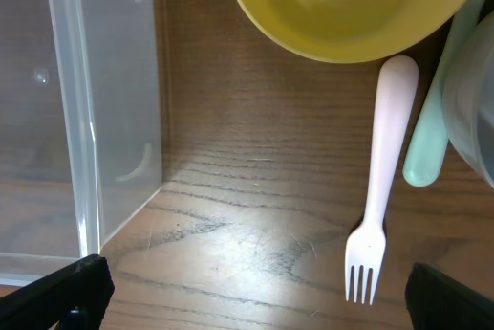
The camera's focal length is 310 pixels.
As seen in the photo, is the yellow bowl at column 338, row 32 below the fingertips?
No.
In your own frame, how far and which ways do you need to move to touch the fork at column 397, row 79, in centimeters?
8.1 cm right, 4.5 cm up, 11.1 cm forward.
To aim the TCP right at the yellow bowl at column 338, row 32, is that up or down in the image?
Up.
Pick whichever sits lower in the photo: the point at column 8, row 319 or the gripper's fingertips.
The point at column 8, row 319.
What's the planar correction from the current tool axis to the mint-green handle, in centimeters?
10.2 cm right, 0.3 cm up.
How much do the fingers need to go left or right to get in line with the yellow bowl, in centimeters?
4.8 cm right.
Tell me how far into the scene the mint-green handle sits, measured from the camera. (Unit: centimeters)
18.4 cm.
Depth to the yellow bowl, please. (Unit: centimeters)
17.9 cm.
